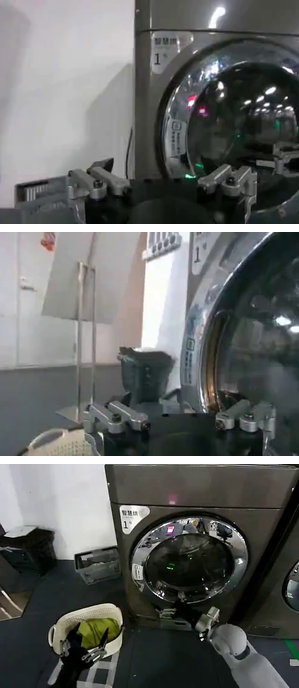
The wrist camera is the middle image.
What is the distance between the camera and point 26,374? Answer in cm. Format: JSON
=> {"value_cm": 259.2}
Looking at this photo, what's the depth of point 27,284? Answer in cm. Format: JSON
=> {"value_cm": 282.2}
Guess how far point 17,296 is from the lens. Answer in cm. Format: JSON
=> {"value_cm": 278.0}
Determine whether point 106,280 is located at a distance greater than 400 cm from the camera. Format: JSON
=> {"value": false}
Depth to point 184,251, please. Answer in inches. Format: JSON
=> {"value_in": 63.4}
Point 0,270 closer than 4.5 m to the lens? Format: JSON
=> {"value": true}
